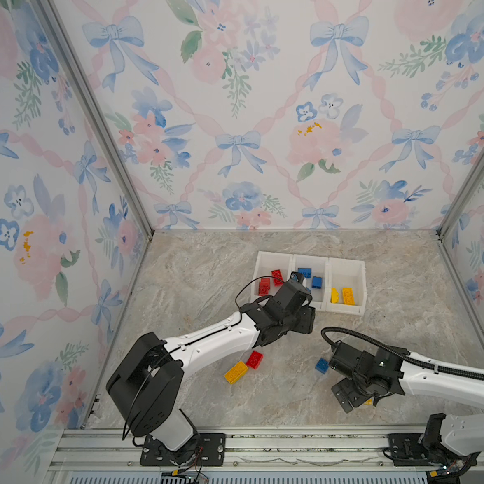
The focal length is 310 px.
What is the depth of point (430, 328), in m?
0.972
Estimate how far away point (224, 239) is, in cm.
120.9
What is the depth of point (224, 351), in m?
0.541
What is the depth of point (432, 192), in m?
1.131
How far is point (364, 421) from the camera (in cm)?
80.1
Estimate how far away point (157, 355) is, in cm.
48.6
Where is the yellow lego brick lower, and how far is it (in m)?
(239, 370), 0.867 m
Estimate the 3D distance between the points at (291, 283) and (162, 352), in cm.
29.3
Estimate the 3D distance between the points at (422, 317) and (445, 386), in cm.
52.8
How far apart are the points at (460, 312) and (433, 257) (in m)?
0.231
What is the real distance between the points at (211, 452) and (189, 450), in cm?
11.7
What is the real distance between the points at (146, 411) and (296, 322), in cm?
39.4
